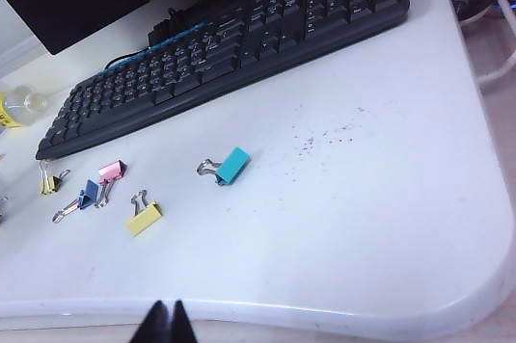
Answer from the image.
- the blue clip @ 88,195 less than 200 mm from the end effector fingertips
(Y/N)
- N.
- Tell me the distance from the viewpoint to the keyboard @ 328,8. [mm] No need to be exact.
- Somewhere near 374 mm.
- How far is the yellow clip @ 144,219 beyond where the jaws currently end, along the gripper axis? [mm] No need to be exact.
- The yellow clip @ 144,219: 176 mm.
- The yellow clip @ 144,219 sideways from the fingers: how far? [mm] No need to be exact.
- About 45 mm to the left.
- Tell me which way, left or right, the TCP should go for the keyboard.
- Right, as far as I can tell.
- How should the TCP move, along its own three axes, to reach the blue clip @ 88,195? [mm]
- Go 108 mm to the left, 169 mm down and 244 mm forward.
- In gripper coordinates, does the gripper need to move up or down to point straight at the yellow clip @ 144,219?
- It's down in the gripper's frame.
